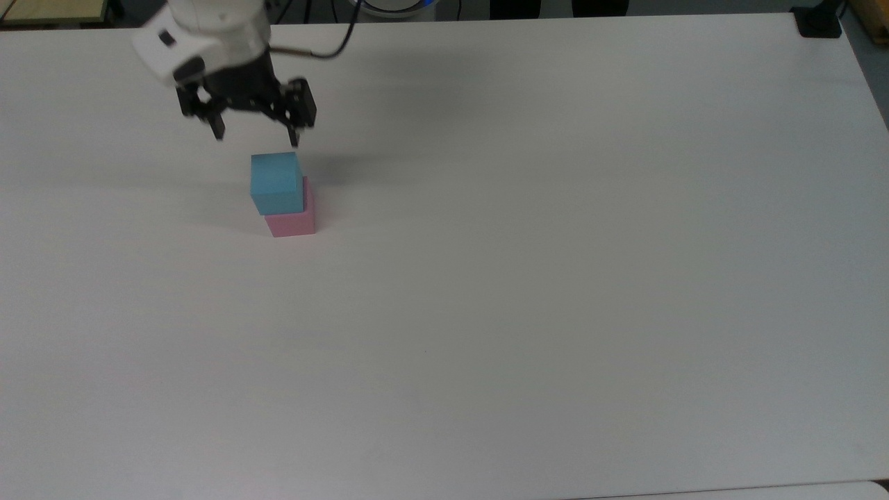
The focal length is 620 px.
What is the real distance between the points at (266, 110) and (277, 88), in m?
0.030
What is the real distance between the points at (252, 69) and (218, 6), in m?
0.091
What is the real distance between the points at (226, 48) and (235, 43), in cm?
1.0
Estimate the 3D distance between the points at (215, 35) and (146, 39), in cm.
6.9
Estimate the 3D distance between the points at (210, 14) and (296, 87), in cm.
14.7
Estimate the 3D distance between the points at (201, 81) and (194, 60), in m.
0.114
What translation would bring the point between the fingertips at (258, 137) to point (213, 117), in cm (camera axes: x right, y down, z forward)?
-3.7, -1.5, -5.0
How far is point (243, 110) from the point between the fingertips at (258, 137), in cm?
6.6
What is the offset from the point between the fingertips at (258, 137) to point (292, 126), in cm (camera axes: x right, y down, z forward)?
5.3, -0.5, -4.3
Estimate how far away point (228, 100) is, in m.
0.691
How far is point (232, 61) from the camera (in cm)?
60.6
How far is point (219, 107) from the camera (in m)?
0.706
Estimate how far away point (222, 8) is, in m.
0.554
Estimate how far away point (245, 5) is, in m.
0.567
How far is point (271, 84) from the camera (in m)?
0.680
